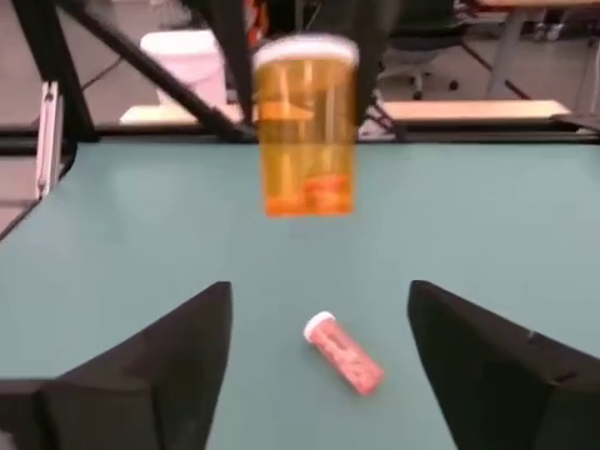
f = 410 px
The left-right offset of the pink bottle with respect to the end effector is 0.022 metres right.
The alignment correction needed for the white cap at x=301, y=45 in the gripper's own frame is 0.003 metres left and 0.066 metres up.
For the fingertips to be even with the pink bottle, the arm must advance 0.158 metres.
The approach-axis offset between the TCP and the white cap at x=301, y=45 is 0.067 metres.
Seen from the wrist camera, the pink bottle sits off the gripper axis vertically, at 0.123 metres down.
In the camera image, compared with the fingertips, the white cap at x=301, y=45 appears higher.
